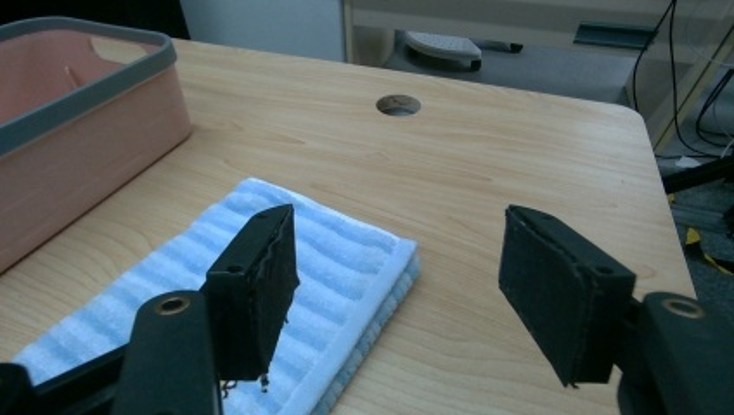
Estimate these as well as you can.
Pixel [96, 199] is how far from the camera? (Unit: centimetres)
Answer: 29.7 cm.
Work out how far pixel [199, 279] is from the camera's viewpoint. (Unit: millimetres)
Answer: Close to 224 mm.
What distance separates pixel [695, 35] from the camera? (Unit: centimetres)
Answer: 104.8 cm, roughly.
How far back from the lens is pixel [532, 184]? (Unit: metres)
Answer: 0.313 m or so.
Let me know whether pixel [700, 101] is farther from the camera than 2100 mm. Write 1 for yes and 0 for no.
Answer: 0
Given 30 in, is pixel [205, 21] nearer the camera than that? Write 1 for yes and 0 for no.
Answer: 0
